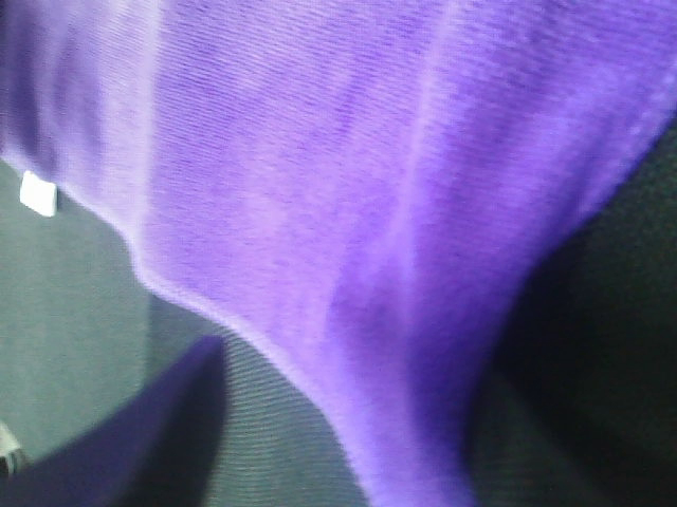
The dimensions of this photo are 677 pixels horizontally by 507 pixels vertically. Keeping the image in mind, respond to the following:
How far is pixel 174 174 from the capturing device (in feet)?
0.488

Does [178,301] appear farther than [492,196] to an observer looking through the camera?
Yes

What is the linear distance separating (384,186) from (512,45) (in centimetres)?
3.6

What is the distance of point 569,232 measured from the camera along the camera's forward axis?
0.090 meters

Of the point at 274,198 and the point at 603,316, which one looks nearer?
the point at 603,316

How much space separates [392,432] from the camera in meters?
0.109

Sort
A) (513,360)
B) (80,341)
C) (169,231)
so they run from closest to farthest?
(513,360) → (169,231) → (80,341)

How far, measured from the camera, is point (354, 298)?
11.8 centimetres

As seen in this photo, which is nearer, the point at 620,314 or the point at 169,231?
the point at 620,314

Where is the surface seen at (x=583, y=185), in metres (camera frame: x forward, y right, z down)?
(0.088, 0.040, -0.008)

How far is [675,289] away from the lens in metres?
0.085

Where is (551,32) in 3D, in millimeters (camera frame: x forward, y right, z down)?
(84, 34, -32)

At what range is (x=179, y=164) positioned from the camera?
0.146 metres

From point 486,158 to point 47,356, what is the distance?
0.236 m

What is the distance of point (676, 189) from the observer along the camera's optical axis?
0.081m

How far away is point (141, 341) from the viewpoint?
0.193 m

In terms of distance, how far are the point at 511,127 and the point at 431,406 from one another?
5.5 cm

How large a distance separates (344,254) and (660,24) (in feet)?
0.234

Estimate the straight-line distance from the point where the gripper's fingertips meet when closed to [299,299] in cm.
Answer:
2.3

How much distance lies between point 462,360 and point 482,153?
0.128 ft

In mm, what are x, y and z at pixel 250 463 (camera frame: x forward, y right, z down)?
(171, -28, 73)

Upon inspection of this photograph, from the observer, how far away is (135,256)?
0.563 feet

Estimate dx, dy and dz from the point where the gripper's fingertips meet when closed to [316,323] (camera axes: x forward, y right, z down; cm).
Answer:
(1.0, -0.6, -0.9)

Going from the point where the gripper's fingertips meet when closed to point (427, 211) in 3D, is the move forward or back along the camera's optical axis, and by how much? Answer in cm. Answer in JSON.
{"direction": "back", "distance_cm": 2.2}

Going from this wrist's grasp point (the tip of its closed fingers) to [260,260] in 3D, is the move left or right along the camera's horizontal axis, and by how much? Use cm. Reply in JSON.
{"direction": "left", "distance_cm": 2.1}

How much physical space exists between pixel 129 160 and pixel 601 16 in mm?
133

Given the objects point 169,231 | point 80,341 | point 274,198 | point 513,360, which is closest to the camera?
point 513,360
